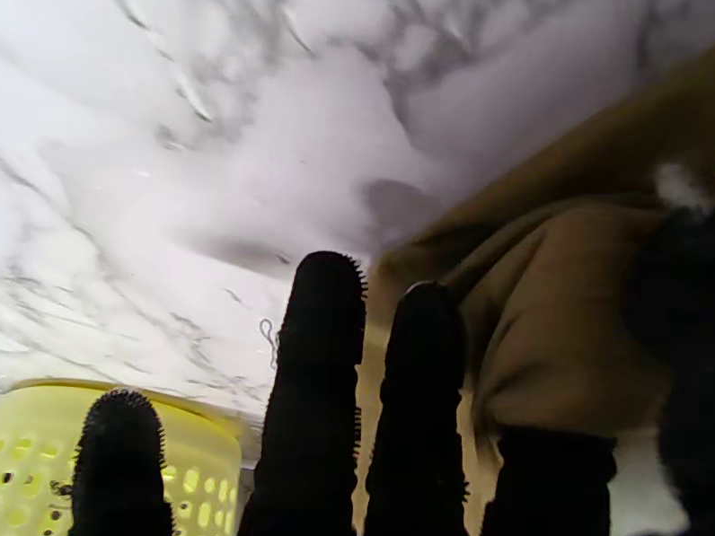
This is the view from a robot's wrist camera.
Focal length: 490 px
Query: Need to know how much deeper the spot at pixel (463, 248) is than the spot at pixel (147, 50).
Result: 22mm
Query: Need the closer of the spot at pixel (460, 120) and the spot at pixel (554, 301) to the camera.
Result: The spot at pixel (554, 301)
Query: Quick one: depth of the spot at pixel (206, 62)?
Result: 113mm
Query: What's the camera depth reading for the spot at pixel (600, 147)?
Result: 100mm
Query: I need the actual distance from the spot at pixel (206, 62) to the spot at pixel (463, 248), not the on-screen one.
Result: 77mm
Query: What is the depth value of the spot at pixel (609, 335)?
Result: 89mm
